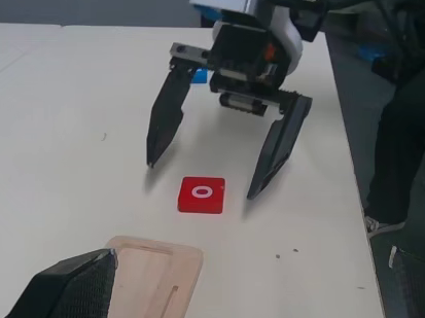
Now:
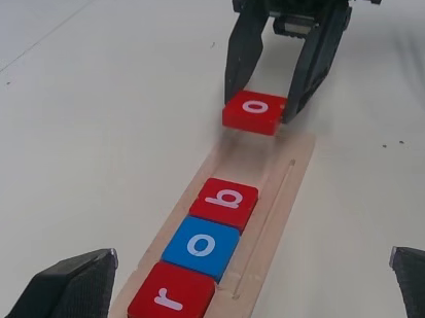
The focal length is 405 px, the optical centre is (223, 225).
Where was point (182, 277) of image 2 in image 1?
out of view
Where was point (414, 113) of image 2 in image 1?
[316, 196]
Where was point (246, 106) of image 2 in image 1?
moved
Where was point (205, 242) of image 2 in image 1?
out of view
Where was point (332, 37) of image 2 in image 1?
moved
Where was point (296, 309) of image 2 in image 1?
out of view
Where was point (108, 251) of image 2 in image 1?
on the gripper
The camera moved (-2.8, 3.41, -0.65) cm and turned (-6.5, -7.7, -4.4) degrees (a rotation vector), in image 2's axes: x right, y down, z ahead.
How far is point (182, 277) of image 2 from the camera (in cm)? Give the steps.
Match in image 1: out of view, so can't triangulate
Depth by eye ~ 19.8 cm
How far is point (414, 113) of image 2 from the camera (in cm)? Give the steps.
Match in image 1: (316, 196)
Lens distortion: small
Without the rotation = (316, 196) rotated by (6.5, 7.7, 4.4) degrees = (381, 157)
Shift in y = 157 - 113 = 44 px
Pixels from centre = 157 - 225 = -68 px
Depth = (focal length * move down - pixels from centre * move ahead) / shift = (405 * 3.41 - (-68) * (-0.65)) / 44 = (1381.05 - 44.2) / 44 = 1336.85 / 44 = 30.4 cm
